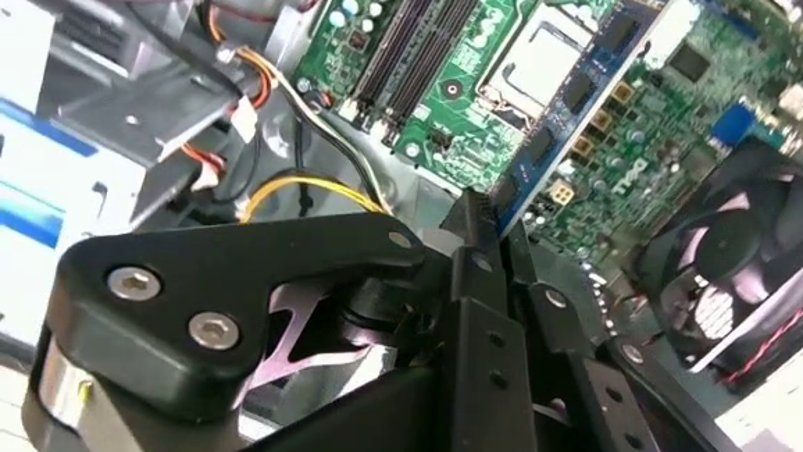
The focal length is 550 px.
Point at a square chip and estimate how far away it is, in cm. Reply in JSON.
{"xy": [686, 61], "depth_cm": 30.5}
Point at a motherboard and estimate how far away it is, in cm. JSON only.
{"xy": [502, 64], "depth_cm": 30.5}
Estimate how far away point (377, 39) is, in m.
0.298
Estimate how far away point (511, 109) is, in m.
0.317
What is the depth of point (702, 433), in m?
0.102
